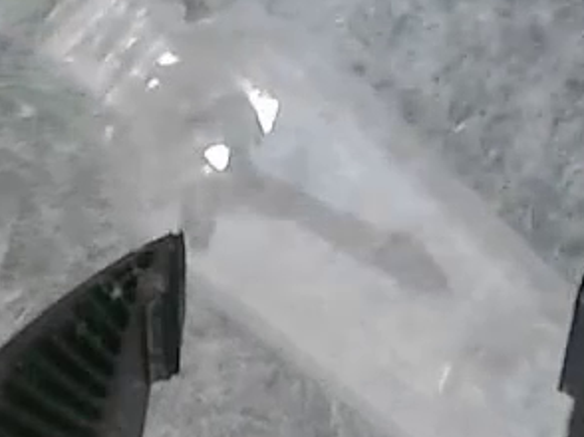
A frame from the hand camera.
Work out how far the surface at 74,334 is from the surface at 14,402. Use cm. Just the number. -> 1.4
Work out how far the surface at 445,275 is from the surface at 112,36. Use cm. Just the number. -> 8.7
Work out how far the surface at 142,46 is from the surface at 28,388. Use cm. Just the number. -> 7.5
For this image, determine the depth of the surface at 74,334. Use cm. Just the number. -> 11.4
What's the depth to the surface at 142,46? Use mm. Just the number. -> 159
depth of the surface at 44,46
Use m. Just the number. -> 0.156
